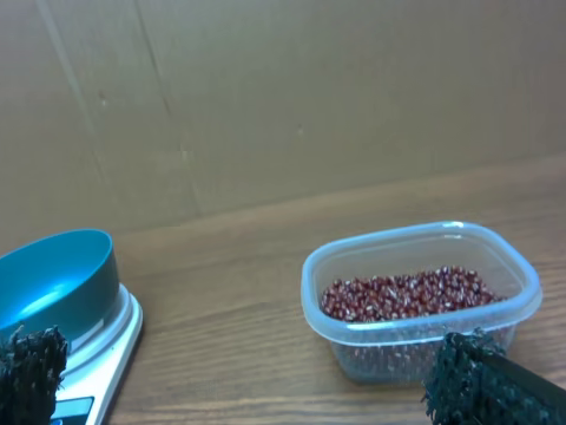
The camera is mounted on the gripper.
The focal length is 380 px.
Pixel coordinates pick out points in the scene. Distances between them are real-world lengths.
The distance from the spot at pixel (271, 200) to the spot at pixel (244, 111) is 149 millimeters.
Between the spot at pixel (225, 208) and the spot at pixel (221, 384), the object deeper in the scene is the spot at pixel (225, 208).
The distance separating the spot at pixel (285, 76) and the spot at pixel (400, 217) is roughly 255 millimeters.
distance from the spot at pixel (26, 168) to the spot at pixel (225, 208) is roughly 347 millimeters
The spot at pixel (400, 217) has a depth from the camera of 508 millimeters.
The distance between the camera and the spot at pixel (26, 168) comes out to 615 millimeters.
